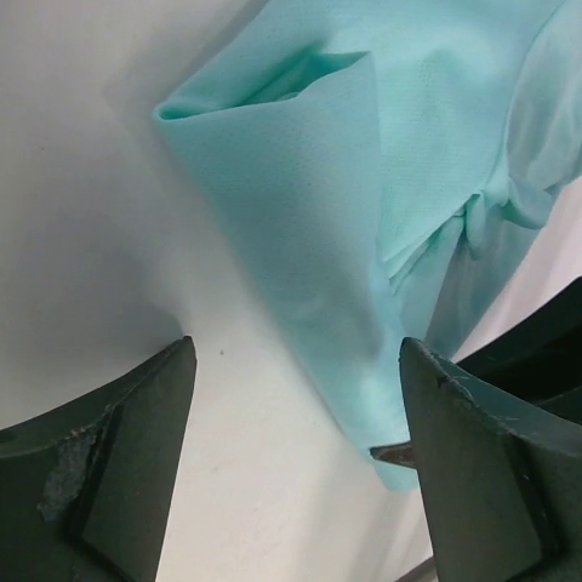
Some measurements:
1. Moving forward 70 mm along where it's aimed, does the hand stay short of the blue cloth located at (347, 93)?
No
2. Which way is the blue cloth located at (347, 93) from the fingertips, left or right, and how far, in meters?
Right: 0.015 m
